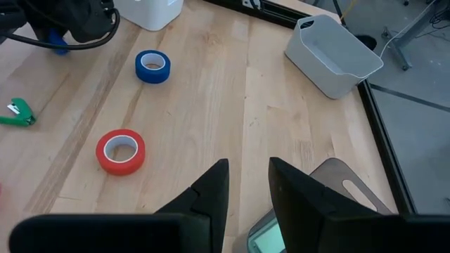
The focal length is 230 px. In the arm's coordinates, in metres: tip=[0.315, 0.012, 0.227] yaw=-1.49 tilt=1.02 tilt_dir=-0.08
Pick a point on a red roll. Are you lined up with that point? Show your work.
Red roll: at (121, 136)
Where the gripper would land if lowered vertically: (189, 247)
Error right in the picture ≈ -0.111 m
Error up in the picture ≈ 0.127 m
Picture right, in the arm's axes = (cos(yaw), sin(yaw)) = (cos(-1.49), sin(-1.49)) = (0.081, -0.997)
Picture up, in the arm's axes = (-sin(yaw), cos(yaw)) = (0.997, 0.081)
Move = error right × picture right + error up × picture up = -0.111 × (0.081, -0.997) + 0.127 × (0.997, 0.081) = (0.118, 0.121) m
Target = tip + move = (0.315, 0.012) + (0.118, 0.121) = (0.433, 0.133) m
Length of the move = √(0.118² + 0.121²) = 0.169 m
Lined up (within 0.02 m)? 0.169 ≥ 0.02, so no
